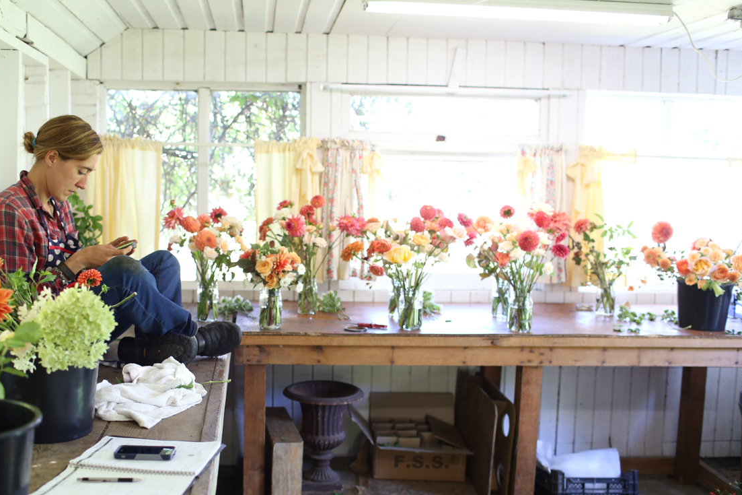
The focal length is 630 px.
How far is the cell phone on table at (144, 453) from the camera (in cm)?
141.8
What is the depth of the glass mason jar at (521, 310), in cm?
309.2
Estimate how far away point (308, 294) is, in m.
3.449
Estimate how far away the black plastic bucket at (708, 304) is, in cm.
322.1
